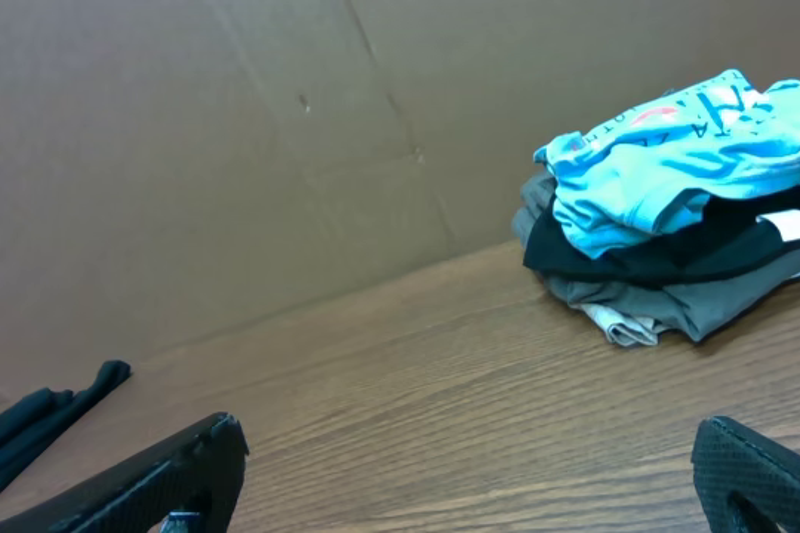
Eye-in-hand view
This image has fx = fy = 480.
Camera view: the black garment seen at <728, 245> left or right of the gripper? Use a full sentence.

To bring the tool in line with the black garment seen at <728, 245>, nudge it right.

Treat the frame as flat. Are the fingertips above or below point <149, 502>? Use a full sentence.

The fingertips appear above point <149, 502> in the frame.

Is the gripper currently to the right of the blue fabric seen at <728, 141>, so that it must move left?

no

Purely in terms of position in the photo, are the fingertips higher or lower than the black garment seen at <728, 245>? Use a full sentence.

The fingertips are lower in the photo.

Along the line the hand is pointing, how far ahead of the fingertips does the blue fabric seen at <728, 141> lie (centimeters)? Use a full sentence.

Measured along the approach axis, the fingertips are short of the blue fabric seen at <728, 141> by 28.5 cm.

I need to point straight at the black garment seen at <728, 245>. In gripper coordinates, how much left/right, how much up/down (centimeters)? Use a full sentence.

The alignment correction needed for the black garment seen at <728, 245> in gripper coordinates is 18.7 cm right and 6.0 cm down.

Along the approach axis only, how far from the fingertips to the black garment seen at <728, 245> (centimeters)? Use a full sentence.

Moving straight along its axis, the tool tip reaches the level of the black garment seen at <728, 245> after 25.1 cm.

